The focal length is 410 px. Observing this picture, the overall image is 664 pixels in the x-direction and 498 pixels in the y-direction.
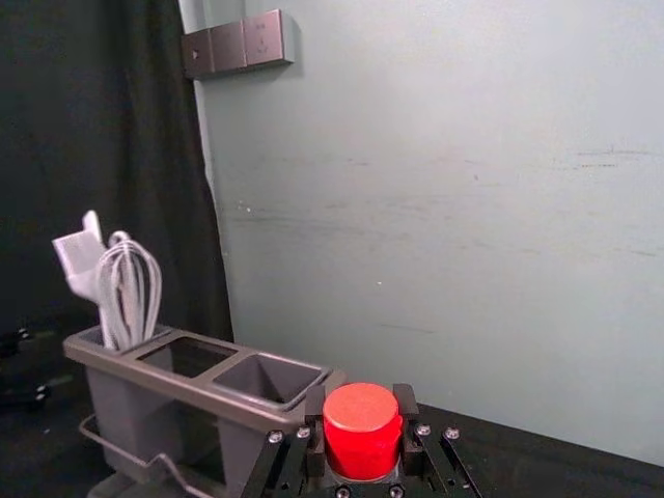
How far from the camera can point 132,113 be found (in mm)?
850

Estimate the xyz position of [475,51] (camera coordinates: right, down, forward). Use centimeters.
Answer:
(22.8, -31.4, 64.0)

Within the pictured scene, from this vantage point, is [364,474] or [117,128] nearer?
[364,474]

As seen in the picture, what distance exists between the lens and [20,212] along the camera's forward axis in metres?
0.75

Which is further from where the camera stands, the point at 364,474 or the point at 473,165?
the point at 473,165

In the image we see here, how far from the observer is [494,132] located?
65.4 cm

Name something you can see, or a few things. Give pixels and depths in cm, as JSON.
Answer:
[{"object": "red cap", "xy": [363, 427], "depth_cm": 13.2}]

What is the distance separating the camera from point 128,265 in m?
0.31

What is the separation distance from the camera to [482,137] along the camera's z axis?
0.66m

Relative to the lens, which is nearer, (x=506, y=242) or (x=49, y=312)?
(x=506, y=242)

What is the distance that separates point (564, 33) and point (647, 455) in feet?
2.20

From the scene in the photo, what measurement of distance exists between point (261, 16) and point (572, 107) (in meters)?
0.56

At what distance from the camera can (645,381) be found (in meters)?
0.63

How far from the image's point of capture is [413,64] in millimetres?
690

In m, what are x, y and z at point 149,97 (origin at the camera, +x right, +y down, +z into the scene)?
(-0.386, -0.326, 0.864)

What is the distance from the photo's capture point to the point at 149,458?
33.1cm

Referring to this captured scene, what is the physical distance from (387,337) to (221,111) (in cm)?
61.4

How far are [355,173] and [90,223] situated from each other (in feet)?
1.74
